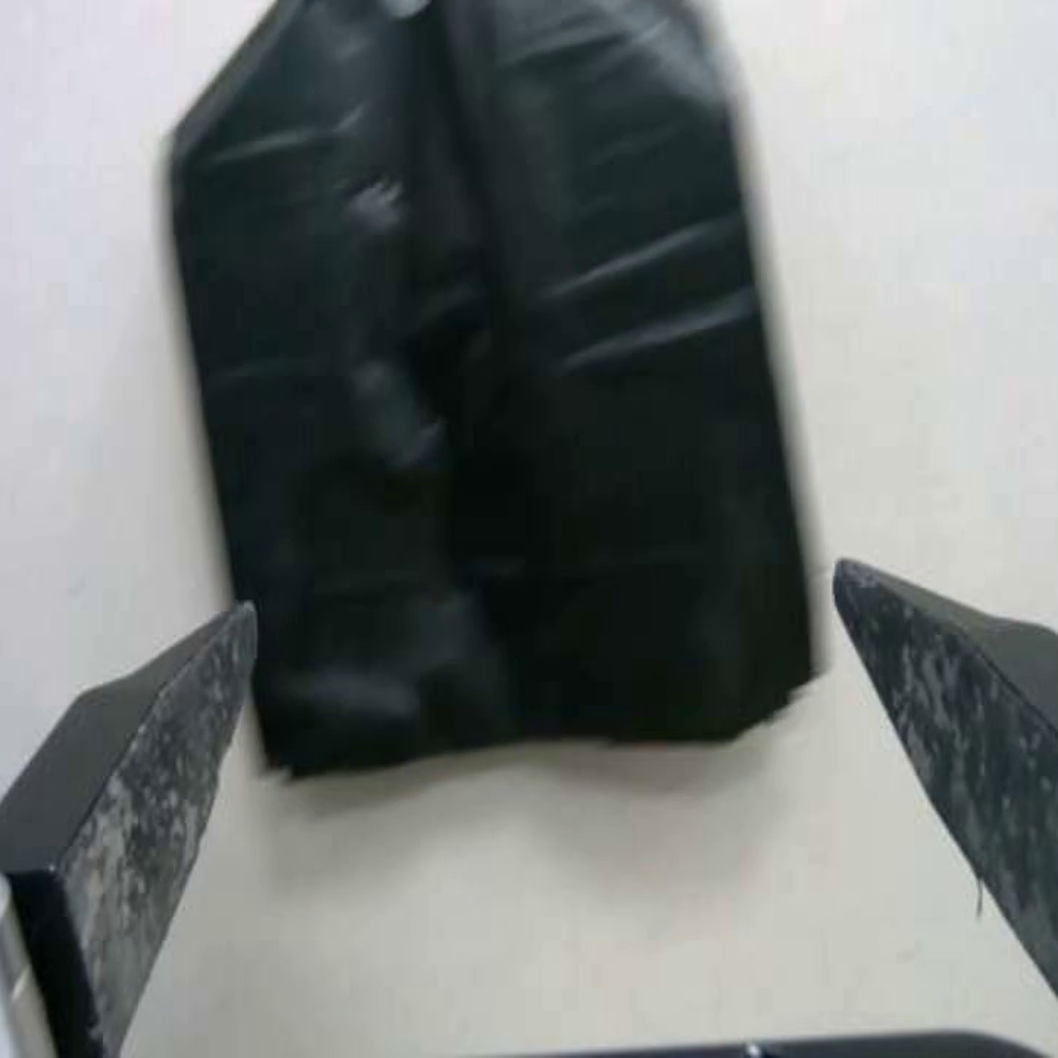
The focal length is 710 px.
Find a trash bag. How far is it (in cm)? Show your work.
Position in the image: (463, 240)
Endpoints: (205, 416), (762, 327)
Span in the image = √((762 − 205)² + (416 − 327)²) = 564 px
Actual span ≈ 29.0 cm
Distance from the camera = focal length × actual span ÷ span in the image = 710 × 29.0 ÷ 564 = 36.5 cm
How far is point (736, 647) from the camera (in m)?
0.354
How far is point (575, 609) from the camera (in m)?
0.380
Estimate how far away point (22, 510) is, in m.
0.500
